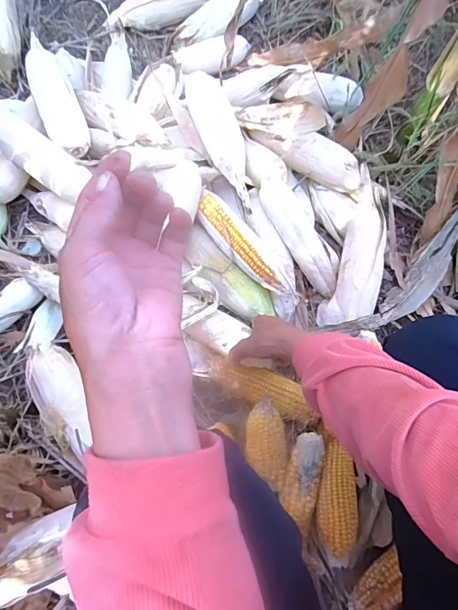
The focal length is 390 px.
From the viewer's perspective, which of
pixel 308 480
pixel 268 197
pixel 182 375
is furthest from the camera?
pixel 268 197

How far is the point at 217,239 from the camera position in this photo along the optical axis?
648 millimetres

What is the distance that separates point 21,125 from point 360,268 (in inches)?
22.78

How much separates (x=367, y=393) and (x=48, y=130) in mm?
635

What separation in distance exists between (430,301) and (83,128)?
0.667m

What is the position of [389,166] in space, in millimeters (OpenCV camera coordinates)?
(264, -229, 650)

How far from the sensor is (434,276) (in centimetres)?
66.7

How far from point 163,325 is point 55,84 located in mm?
627

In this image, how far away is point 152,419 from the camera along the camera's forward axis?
0.717 ft

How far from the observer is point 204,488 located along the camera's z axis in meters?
0.224

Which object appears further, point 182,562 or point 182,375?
point 182,375

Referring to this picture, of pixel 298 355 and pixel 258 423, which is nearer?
pixel 298 355

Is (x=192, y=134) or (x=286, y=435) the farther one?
(x=192, y=134)

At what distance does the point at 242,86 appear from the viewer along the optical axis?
0.724 meters

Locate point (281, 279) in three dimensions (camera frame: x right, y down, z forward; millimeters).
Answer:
(83, -41, 627)

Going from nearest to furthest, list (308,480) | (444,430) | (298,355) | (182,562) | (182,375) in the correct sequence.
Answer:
(182,562)
(182,375)
(444,430)
(298,355)
(308,480)

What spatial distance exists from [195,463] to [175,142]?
22.78 inches

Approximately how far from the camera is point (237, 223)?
2.098 ft

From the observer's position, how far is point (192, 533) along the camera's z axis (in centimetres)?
20.5

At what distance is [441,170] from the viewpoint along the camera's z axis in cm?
60.4

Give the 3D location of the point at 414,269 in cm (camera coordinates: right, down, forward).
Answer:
(31.6, -6.1, 67.4)

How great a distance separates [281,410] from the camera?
1.973 ft

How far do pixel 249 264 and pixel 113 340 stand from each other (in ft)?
1.425
